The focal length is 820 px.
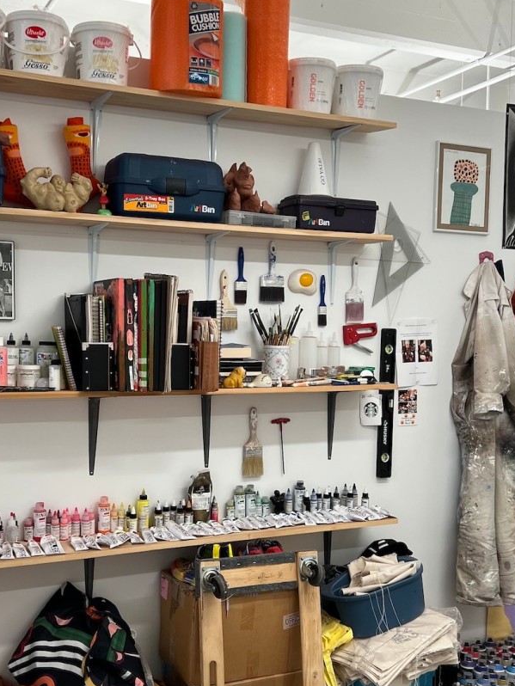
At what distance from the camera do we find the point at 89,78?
293 cm

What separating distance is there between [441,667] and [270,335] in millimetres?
1541

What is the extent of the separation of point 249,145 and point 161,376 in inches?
43.3

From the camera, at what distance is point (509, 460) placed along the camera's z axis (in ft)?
12.7

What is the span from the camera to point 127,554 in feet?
10.3

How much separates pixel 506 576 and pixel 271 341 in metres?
1.60

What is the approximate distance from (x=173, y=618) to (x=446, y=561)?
4.77ft

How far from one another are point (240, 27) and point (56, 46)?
0.73m

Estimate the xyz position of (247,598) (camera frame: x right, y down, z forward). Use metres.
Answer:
(-0.04, 0.94, 2.97)

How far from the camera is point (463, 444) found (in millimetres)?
3841

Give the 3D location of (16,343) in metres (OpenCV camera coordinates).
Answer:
(-0.89, 0.00, 3.00)

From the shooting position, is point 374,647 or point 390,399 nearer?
point 374,647

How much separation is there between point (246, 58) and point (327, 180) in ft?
2.02

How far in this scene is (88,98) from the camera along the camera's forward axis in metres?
3.05

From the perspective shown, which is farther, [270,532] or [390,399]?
[390,399]

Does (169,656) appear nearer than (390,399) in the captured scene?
Yes

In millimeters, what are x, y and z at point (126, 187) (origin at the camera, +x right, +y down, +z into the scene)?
(-468, -552, 2951)

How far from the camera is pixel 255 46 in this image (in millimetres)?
3229

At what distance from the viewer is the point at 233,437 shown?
3417 millimetres

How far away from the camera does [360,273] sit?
3667 mm

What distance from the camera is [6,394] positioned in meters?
2.71
